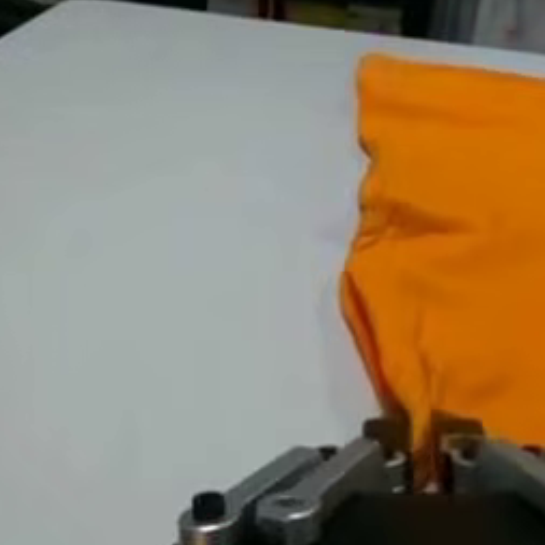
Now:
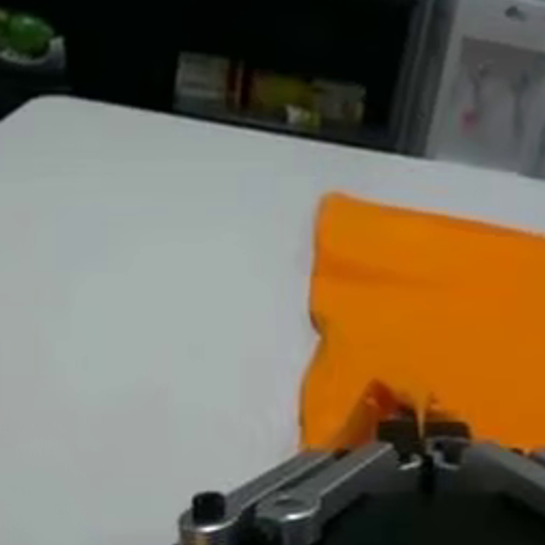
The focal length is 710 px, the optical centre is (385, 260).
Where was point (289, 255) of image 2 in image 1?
[339, 135]
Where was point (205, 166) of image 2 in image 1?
[242, 58]
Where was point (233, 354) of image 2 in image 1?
[286, 226]
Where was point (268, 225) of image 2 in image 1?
[313, 109]
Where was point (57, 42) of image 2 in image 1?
out of view
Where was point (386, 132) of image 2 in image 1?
hidden
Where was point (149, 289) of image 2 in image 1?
[191, 168]
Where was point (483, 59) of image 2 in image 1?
out of view
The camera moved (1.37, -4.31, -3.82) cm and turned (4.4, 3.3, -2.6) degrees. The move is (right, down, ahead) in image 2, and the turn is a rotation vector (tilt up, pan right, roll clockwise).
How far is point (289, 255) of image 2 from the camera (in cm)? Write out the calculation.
Same point in image 1: (339, 135)
Lens distortion: small
Corrected for the turn = (339, 135) rotated by (-4.4, -3.3, 2.6) degrees = (303, 187)
Parallax in y = 187 - 255 = -68 px
Pixels from centre = 187 - 260 = -73 px
Depth = (focal length * move down - pixels from centre * move ahead) / parallax = (710 * (-4.31) - (-73) * (-3.82)) / (-68) = (-3060.1 - 278.86) / (-68) = -3338.96 / (-68) = 49.1 cm
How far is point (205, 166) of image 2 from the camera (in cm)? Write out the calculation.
Same point in image 1: (242, 58)
Lens distortion: small
Corrected for the turn = (242, 58) rotated by (-4.4, -3.3, 2.6) degrees = (210, 106)
Parallax in y = 106 - 166 = -60 px
Pixels from centre = 106 - 260 = -154 px
Depth = (focal length * move down - pixels from centre * move ahead) / parallax = (710 * (-4.31) - (-154) * (-3.82)) / (-60) = (-3060.1 - 588.28) / (-60) = -3648.38 / (-60) = 60.8 cm
